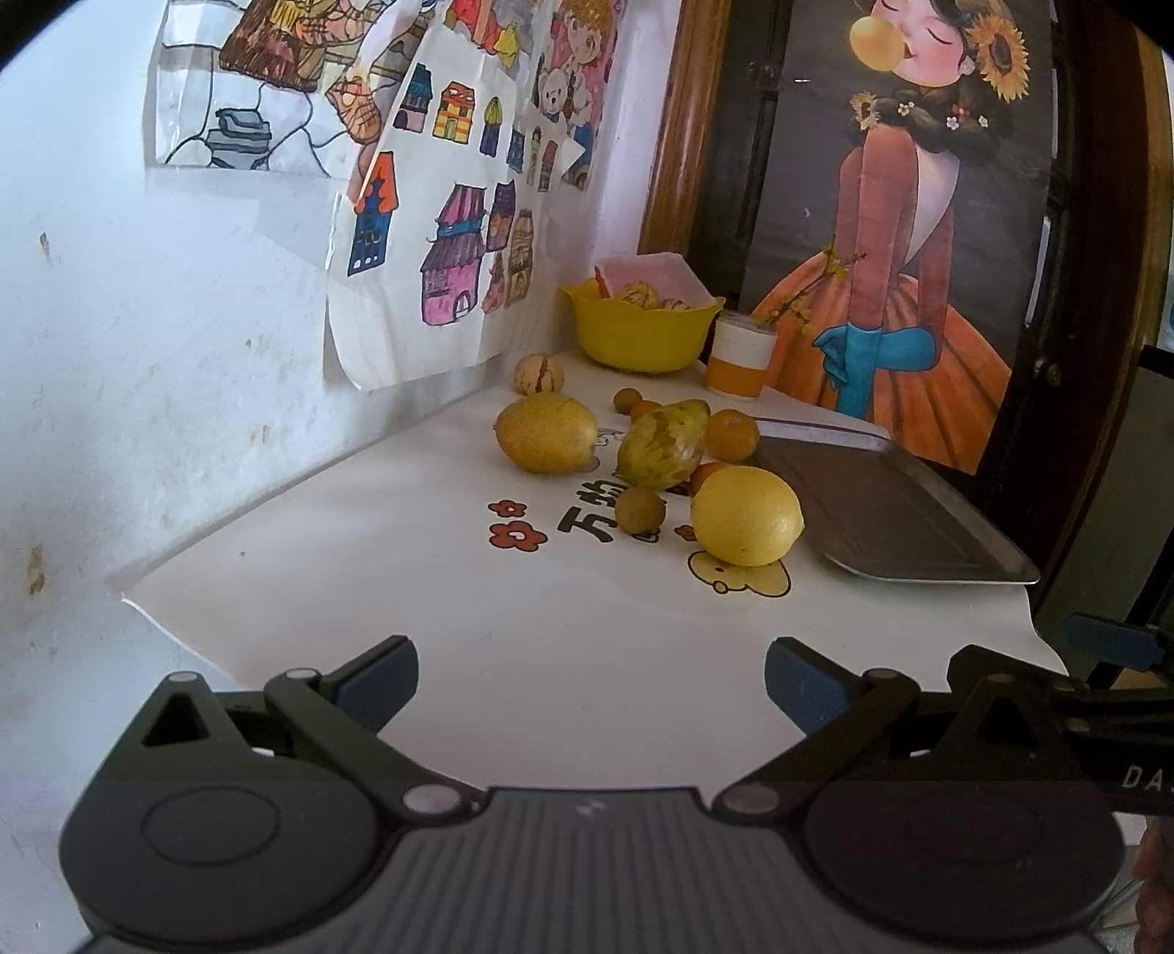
camera to the yellow bowl at <625, 336> distance pls ~63.3 cm
More than 5 cm wide: is that true of the small yellow fruit at <544, 432>? yes
Let me know the depth of the metal tray at <878, 511>. ~40.7 cm
Say how far the yellow bowl at <625, 336> is from the lemon at <748, 518>. ~41.8 cm
Compare the depth of the small yellow fruit at <544, 432> and the lemon at <748, 518>; which is closer to the camera? the lemon
